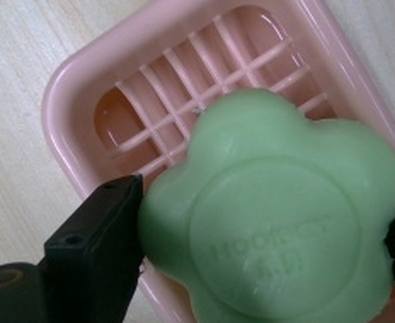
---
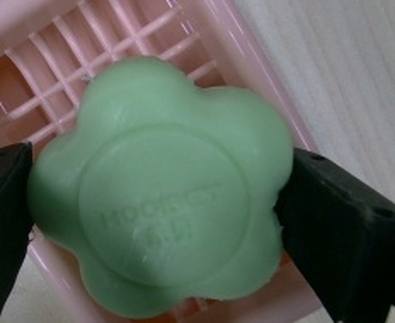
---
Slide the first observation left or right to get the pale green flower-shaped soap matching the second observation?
Left
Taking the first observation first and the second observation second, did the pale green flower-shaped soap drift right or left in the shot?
Left
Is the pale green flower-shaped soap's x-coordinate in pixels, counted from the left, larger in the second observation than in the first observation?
No
